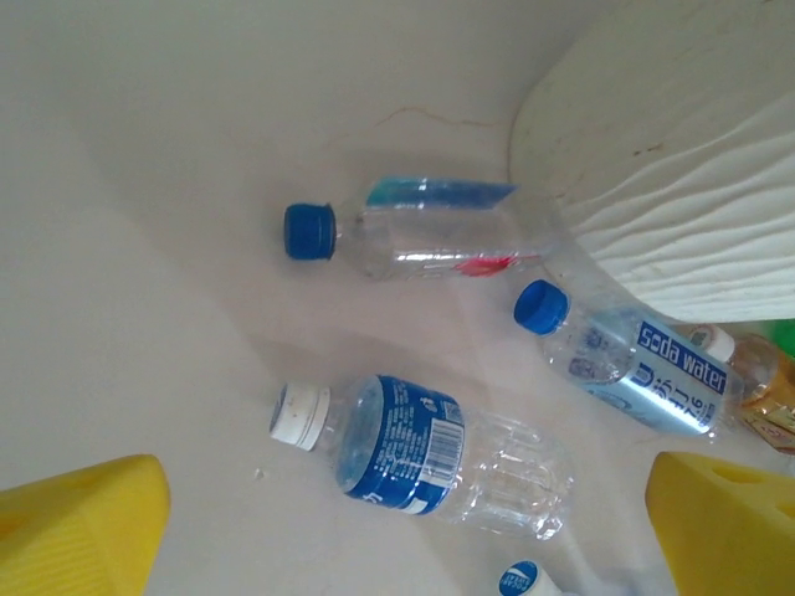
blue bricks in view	0.
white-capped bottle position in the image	[422, 448]
